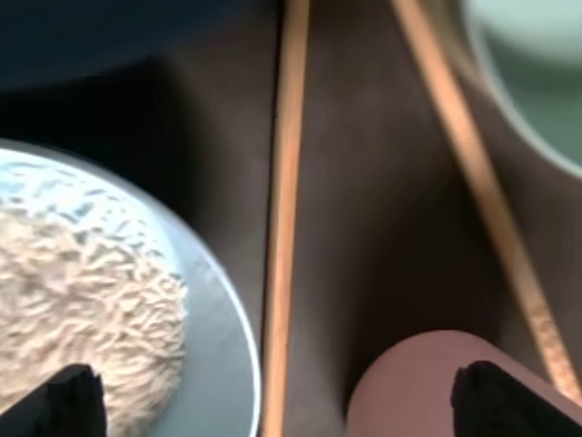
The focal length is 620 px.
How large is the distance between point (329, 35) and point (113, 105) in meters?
0.06

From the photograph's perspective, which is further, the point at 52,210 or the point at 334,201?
the point at 334,201

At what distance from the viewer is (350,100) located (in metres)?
0.17

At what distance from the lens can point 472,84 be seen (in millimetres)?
178

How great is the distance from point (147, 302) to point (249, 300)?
3.0cm

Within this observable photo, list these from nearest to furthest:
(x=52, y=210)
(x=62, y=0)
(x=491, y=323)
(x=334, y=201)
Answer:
(x=62, y=0) < (x=52, y=210) < (x=334, y=201) < (x=491, y=323)

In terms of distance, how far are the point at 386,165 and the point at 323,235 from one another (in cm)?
2.8

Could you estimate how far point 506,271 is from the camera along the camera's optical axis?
0.663 ft

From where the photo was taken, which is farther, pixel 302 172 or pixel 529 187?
pixel 529 187

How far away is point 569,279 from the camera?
0.21m

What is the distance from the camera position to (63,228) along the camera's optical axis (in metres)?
0.16

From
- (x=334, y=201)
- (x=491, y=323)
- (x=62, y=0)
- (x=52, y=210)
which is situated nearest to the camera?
(x=62, y=0)

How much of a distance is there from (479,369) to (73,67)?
0.266ft

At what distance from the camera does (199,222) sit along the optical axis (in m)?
0.17

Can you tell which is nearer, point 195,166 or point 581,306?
point 195,166

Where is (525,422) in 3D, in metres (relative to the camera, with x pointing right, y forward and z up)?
(0.028, 0.075, -0.024)

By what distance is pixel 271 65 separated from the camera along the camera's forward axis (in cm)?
16.3

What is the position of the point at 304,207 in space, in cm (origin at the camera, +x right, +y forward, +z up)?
(0.4, 17.8, 0.4)

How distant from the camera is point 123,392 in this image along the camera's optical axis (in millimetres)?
178

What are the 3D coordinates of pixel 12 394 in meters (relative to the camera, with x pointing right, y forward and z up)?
(-0.076, 0.170, -0.048)

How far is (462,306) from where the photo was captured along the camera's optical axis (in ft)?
0.67

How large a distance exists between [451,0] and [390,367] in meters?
0.11
